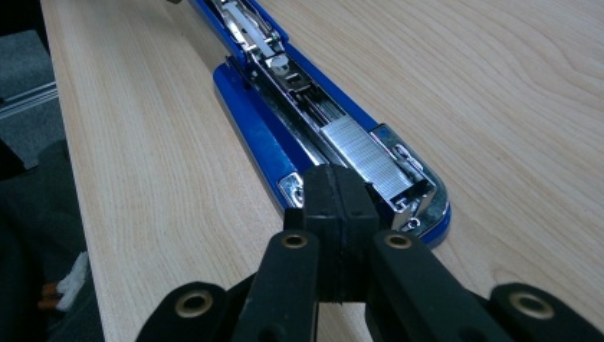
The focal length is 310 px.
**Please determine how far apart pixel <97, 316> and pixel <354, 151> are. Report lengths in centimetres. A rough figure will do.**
~16 centimetres

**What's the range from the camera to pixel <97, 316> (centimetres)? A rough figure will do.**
Roughly 16 centimetres.

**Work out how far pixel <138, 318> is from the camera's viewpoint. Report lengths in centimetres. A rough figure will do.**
Close to 11 centimetres.

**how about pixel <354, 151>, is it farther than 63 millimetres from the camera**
Yes.

